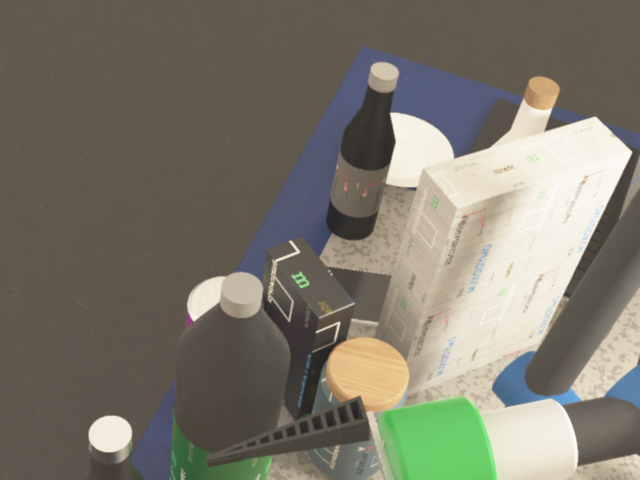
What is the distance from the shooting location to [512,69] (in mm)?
2674

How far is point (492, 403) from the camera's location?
1.061 m

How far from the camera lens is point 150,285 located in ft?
6.552

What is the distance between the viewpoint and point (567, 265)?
1022 mm

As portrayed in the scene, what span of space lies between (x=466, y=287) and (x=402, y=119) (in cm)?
44.7

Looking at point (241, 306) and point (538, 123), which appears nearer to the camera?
point (241, 306)

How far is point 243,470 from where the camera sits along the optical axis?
2.701 ft

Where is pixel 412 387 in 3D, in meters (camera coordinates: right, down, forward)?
(0.097, 0.154, 1.042)

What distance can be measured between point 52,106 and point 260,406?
5.650 ft

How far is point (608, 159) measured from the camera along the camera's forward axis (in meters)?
0.907

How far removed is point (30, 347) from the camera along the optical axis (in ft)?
6.092

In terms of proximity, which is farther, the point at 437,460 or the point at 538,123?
the point at 538,123

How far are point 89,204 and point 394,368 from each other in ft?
4.445

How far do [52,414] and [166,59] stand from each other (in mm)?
1062

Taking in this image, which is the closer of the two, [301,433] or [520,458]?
[520,458]

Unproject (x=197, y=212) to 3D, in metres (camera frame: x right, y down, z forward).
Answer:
(-0.264, -0.059, 2.153)

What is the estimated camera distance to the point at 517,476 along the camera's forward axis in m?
0.669

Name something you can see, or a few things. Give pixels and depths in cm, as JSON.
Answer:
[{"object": "bottle", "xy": [228, 383], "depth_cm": 73.9}]
